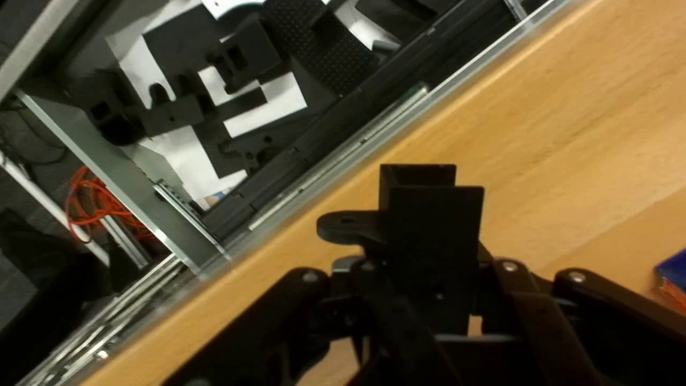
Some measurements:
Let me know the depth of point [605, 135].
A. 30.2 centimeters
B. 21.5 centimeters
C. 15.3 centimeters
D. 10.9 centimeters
B. 21.5 centimeters
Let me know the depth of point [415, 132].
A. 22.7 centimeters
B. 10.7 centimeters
A. 22.7 centimeters
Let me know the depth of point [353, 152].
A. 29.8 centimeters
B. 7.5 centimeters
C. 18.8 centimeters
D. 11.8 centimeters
A. 29.8 centimeters
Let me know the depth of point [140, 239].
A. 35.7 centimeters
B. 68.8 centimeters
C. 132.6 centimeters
C. 132.6 centimeters
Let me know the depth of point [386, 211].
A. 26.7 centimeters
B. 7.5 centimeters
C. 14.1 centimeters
C. 14.1 centimeters
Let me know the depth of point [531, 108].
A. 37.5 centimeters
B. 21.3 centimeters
B. 21.3 centimeters
